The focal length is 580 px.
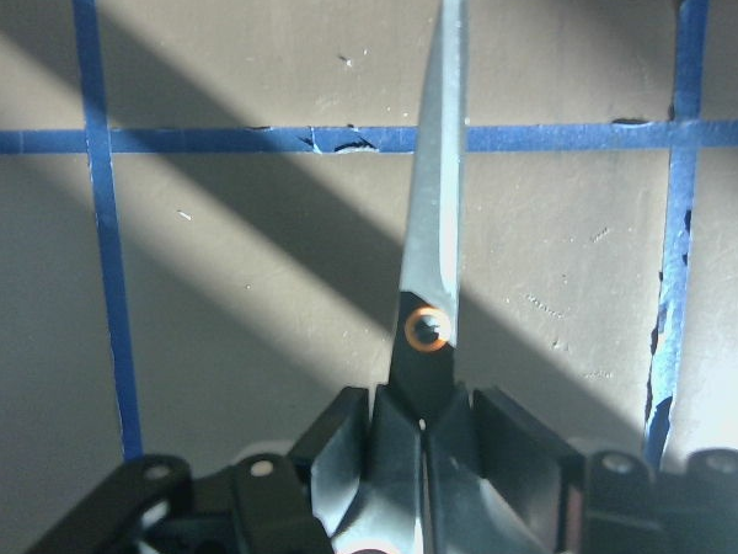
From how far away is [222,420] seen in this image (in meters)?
0.263

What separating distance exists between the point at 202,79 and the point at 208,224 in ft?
0.193

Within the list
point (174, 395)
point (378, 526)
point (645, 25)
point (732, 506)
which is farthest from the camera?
point (174, 395)

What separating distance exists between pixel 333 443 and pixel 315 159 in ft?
0.468

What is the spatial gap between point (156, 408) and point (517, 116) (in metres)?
0.202

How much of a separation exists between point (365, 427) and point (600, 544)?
0.067 m

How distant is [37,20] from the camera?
0.233 meters

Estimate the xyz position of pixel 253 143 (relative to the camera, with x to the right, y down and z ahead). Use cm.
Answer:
(-4.7, -5.4, 23.5)

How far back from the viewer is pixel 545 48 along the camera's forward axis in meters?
0.216

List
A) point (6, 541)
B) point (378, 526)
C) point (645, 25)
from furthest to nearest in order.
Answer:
point (6, 541), point (645, 25), point (378, 526)

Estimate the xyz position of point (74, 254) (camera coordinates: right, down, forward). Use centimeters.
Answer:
(-12.9, -1.0, 25.4)

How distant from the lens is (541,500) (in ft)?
0.362

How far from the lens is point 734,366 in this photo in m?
0.234

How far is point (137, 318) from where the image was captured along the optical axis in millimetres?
257

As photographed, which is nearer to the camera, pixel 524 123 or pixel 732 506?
pixel 732 506

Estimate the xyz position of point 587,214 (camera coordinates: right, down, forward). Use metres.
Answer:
(0.087, -0.025, 0.227)

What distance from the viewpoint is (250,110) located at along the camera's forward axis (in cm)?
23.2

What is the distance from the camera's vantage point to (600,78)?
21.6cm

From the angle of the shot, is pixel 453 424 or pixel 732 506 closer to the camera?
pixel 732 506

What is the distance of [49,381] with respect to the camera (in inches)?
10.57

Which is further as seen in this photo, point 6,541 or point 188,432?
point 6,541

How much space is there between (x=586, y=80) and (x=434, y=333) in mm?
137

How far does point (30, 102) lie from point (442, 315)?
206 mm
